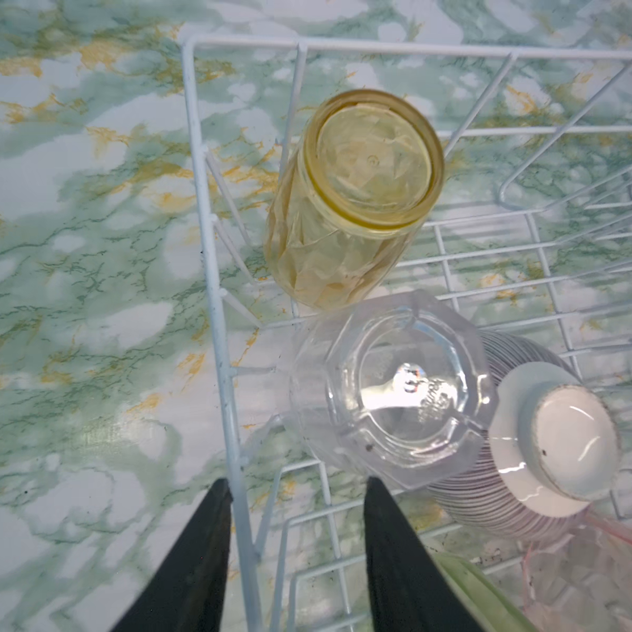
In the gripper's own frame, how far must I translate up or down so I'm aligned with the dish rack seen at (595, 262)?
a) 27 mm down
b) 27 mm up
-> a) 27 mm down
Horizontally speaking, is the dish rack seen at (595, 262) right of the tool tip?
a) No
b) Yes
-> b) Yes
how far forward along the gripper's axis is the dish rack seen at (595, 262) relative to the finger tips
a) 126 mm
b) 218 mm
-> b) 218 mm
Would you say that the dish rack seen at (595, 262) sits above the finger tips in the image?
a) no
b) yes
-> b) yes
